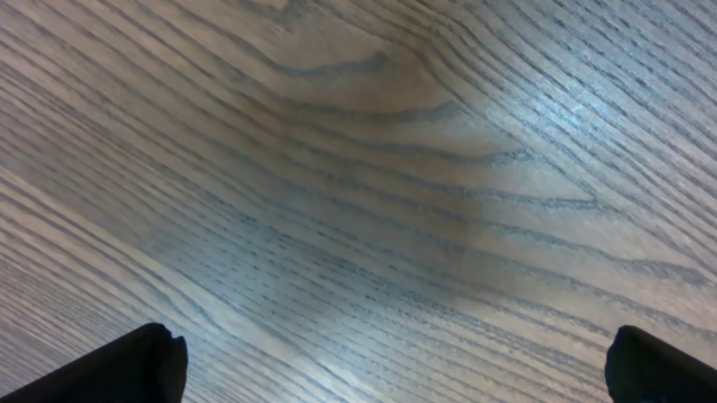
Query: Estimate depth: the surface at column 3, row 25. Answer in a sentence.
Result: The range from the camera to the surface at column 3, row 25 is 6.5 inches.
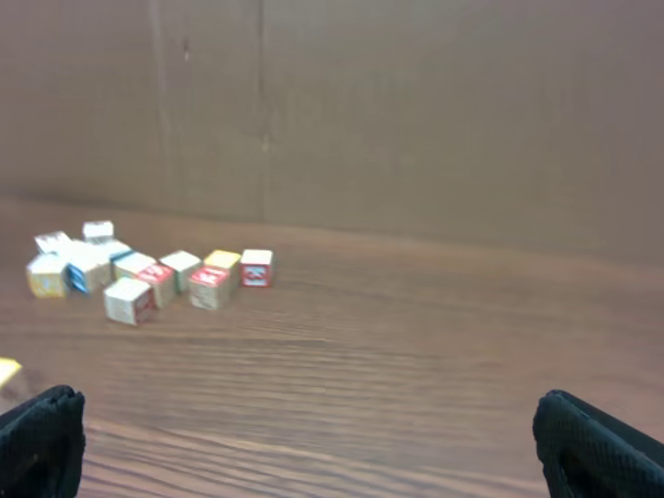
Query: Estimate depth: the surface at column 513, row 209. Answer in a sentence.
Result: The range from the camera to the surface at column 513, row 209 is 23.4 inches.
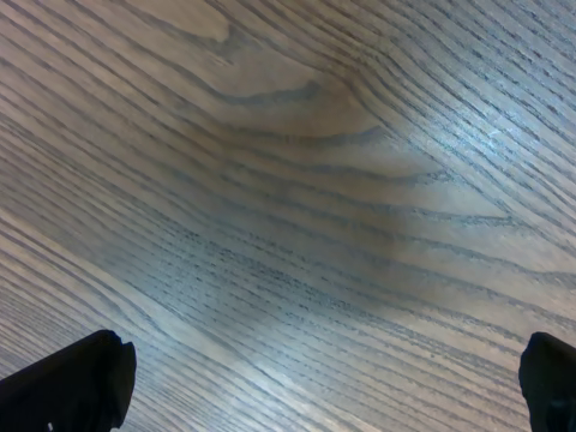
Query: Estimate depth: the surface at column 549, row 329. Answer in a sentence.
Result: The range from the camera to the surface at column 549, row 329 is 6.4 inches.
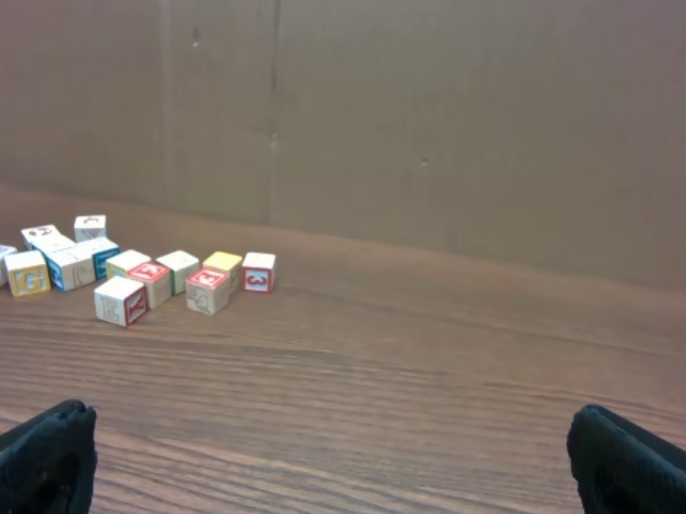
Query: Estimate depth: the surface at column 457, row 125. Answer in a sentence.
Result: The range from the camera to the surface at column 457, row 125 is 21.9 inches.
